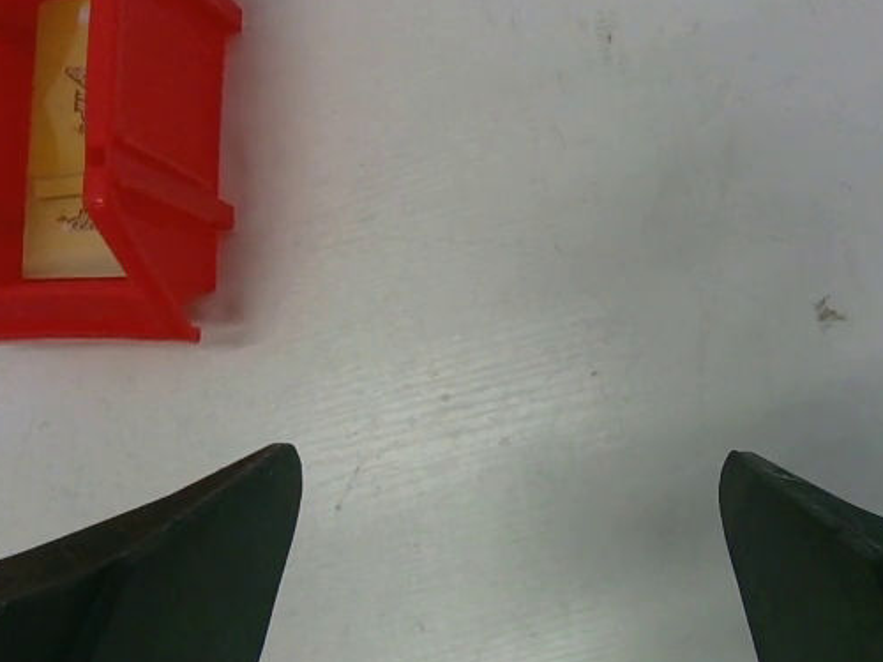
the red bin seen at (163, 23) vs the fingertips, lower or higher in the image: higher
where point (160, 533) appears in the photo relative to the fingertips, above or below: below
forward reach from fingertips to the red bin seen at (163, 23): 18.2cm
